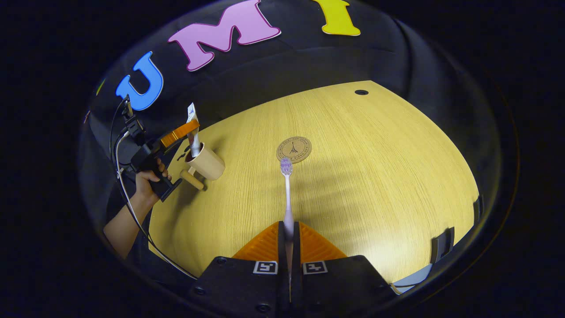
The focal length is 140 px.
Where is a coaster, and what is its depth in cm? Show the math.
Position in the image: (294, 149)
Endpoints: (276, 150), (311, 150)
Apparent size = 311 − 276 = 35 px
Physical size ≈ 9.1 cm
Depth = focal length × physical size / apparent size = 140 × 9.1 / 35 = 36.4 cm
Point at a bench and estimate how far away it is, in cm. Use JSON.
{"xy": [379, 176], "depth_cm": 22.4}
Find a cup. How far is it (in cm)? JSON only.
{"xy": [206, 162], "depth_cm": 33.7}
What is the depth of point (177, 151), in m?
0.67
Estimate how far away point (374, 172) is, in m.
0.23
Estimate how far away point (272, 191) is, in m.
0.29
